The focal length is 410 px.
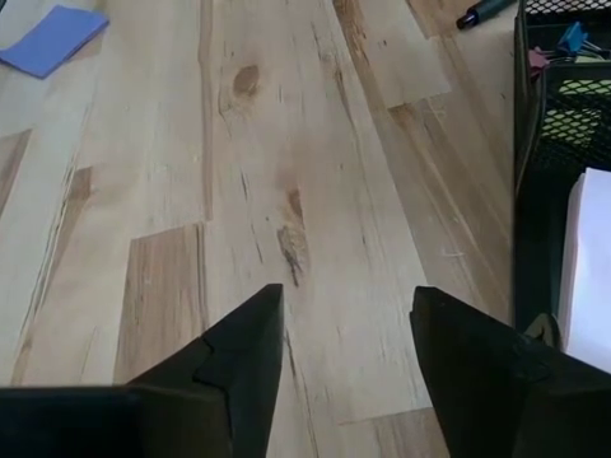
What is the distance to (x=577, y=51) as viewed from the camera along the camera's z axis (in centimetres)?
19.9

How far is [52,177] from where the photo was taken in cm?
25.3

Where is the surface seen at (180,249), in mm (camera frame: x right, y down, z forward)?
(-59, 10, 198)

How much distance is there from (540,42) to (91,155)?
259 millimetres

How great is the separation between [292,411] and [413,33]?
21.8 cm

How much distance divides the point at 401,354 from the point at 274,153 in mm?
121

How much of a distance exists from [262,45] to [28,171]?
0.169 metres

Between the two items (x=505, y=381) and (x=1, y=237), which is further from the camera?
(x=1, y=237)

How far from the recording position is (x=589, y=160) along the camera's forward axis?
0.490 feet

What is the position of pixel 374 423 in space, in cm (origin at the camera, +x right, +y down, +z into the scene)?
(2.3, 6.4, 13.7)

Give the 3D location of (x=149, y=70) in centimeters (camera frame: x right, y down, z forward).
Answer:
(-10.9, -11.1, 29.3)

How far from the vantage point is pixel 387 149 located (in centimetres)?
20.1

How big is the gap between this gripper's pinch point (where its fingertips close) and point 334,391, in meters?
0.053

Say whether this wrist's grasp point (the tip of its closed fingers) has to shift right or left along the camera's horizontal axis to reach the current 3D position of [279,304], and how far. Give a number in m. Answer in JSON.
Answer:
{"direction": "left", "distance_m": 0.018}

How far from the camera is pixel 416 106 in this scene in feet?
0.699

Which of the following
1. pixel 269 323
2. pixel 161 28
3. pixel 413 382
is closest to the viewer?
pixel 269 323

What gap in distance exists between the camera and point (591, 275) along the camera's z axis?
124mm

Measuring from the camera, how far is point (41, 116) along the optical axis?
0.965ft

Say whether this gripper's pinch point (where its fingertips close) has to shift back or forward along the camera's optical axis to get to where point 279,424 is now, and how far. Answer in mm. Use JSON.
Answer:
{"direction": "forward", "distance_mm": 35}

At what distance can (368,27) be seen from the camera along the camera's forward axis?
260mm

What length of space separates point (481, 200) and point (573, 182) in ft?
0.110

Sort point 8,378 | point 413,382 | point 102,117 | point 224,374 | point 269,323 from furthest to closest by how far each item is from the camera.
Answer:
point 102,117, point 8,378, point 413,382, point 269,323, point 224,374

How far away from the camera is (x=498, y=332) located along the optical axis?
0.076 meters

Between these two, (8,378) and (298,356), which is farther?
(8,378)

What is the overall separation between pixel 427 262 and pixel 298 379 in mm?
67

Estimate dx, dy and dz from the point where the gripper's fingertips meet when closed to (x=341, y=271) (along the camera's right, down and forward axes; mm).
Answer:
(3, -2, 62)

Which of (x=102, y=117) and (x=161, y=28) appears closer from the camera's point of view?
(x=102, y=117)
